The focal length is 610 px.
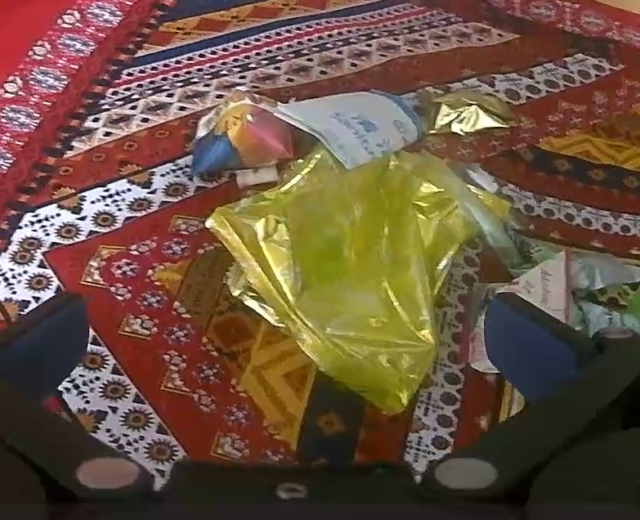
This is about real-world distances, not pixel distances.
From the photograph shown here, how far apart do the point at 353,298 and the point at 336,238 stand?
0.034 m

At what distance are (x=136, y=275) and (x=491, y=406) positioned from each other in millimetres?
218

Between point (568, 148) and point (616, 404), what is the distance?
41.5 centimetres

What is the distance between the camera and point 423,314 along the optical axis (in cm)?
32.4

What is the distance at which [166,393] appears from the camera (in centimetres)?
31.7

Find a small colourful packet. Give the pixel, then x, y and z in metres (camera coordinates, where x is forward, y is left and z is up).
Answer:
(241,132), at (0.356, 0.047, 0.075)

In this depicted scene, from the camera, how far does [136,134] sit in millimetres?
397

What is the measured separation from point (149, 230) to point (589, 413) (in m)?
0.324

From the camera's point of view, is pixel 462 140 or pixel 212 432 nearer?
pixel 212 432

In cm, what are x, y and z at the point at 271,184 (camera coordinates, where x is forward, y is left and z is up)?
(37.9, 3.0, 4.7)

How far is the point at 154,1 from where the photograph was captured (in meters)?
0.459

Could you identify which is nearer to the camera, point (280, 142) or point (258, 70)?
point (280, 142)

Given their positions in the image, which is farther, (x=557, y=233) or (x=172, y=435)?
(x=557, y=233)

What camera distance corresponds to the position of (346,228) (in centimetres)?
33.3

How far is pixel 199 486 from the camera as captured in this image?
63 mm

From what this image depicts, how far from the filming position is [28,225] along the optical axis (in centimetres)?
35.1

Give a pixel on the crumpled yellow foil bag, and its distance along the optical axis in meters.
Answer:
(342, 272), 0.327 meters

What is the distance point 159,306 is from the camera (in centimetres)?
34.1

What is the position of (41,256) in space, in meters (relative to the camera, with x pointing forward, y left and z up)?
(0.343, 0.167, -0.002)
